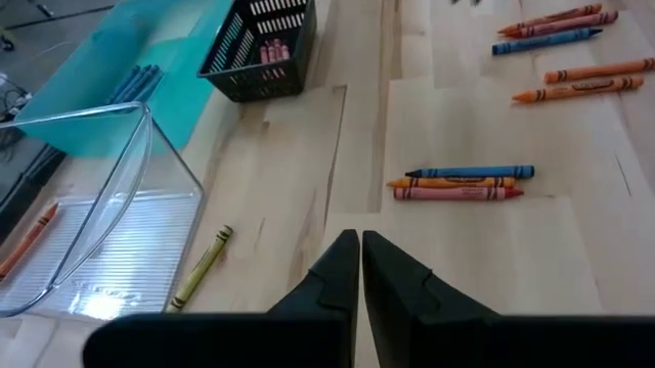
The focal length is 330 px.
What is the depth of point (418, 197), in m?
0.26
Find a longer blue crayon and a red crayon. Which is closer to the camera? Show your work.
Longer blue crayon: pixel (576, 35), depth ≈ 30.2 cm
Red crayon: pixel (403, 193), depth ≈ 25.7 cm
Comparison: 25.7 < 30.2
Closer to the camera: red crayon
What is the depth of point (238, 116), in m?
0.37
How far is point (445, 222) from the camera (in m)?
0.24
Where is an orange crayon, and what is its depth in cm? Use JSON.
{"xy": [615, 85], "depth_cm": 26.1}
